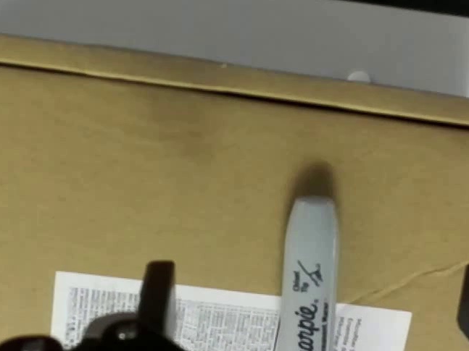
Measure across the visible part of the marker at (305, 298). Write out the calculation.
Physical size ≈ 1.9 cm
Edges: (281, 297), (335, 300)
Size in pixels = √((335 − 281)² + (300 − 297)²) = 54 px
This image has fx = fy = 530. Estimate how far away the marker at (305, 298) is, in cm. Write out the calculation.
Distance = focal length × physical size ÷ size in pixels = 530 × 1.9 ÷ 54 = 18.6 cm
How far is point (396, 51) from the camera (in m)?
0.270
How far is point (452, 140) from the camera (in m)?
0.194
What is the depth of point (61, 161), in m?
0.186
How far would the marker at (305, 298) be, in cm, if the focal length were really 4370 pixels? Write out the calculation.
Distance = focal length × physical size ÷ size in pixels = 4370 × 1.9 ÷ 54 = 153.8 cm
